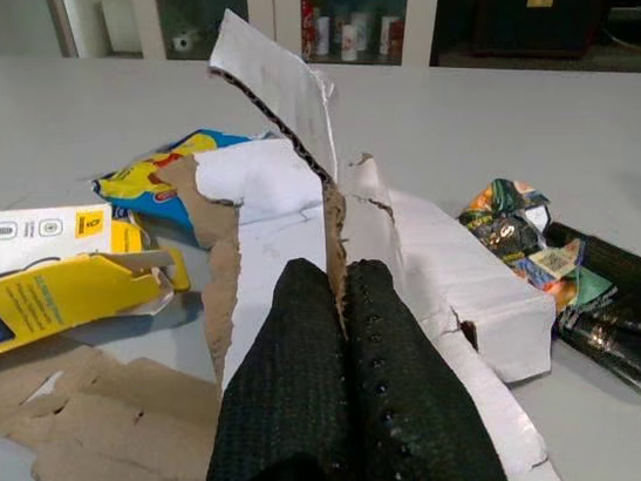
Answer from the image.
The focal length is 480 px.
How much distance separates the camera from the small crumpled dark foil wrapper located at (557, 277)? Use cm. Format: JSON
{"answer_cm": 24.1}
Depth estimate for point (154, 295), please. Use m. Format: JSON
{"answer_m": 0.220}
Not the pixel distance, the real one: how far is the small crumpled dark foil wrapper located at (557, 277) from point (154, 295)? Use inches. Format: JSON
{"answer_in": 7.8}
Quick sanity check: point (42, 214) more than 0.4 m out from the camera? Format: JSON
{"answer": false}
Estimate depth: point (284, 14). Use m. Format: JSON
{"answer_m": 1.101}
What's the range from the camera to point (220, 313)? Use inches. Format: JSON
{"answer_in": 7.9}
